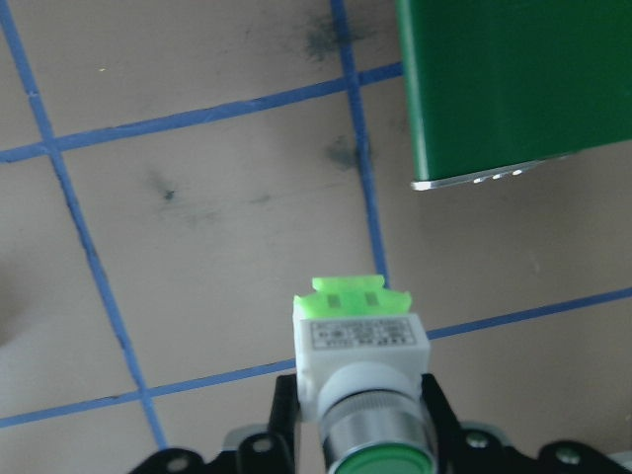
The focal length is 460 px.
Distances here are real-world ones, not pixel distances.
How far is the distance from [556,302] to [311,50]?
1.039 ft

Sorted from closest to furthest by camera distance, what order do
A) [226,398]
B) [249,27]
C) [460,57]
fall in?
[460,57] < [249,27] < [226,398]

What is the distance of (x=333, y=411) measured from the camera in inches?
4.66

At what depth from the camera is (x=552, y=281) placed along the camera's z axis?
42.2cm

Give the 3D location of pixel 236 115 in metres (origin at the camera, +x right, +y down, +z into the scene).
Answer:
(-0.068, -0.095, 0.363)

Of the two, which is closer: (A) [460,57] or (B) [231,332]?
(A) [460,57]

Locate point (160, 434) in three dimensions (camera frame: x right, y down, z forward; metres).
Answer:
(-0.159, 0.197, 0.449)

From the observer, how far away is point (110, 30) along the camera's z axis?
1.115 feet

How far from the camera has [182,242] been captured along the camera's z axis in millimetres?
392

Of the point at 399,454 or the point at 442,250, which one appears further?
the point at 442,250

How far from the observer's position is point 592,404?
465 millimetres

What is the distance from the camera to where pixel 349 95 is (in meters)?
0.363

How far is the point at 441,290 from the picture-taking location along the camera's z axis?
419 millimetres

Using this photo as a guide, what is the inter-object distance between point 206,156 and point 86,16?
13.2cm

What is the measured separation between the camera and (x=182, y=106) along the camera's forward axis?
1.177 feet

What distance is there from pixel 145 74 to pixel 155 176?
0.259 feet

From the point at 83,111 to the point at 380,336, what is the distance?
0.329m
